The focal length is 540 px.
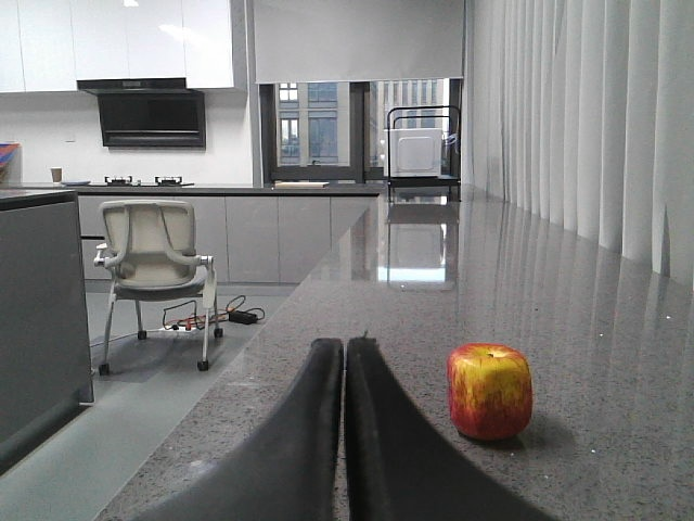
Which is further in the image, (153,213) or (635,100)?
(153,213)

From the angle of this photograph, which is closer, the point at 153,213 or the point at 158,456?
the point at 158,456

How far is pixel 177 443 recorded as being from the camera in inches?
16.55

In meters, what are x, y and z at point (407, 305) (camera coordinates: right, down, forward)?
(0.094, 0.093, 0.803)

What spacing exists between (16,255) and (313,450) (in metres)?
2.15

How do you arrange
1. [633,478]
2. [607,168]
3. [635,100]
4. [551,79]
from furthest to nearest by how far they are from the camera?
[551,79] > [607,168] > [635,100] > [633,478]

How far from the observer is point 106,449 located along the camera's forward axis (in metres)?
1.98

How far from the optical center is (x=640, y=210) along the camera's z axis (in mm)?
1107

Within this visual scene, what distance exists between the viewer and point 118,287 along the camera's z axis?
267.4cm

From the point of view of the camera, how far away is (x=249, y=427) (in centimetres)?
44.3

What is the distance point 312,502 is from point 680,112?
1.08 meters

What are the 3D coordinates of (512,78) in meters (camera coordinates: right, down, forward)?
(0.742, -0.730, 2.378)

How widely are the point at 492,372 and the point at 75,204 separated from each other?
7.239ft

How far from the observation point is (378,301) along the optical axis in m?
0.83

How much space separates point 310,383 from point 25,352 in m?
2.21

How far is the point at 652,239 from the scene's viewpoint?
1.04 m

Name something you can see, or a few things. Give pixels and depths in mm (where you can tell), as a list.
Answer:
- apple [490,392]: 395 mm
- tabletop [607,305]

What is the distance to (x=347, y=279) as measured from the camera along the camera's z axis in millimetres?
987
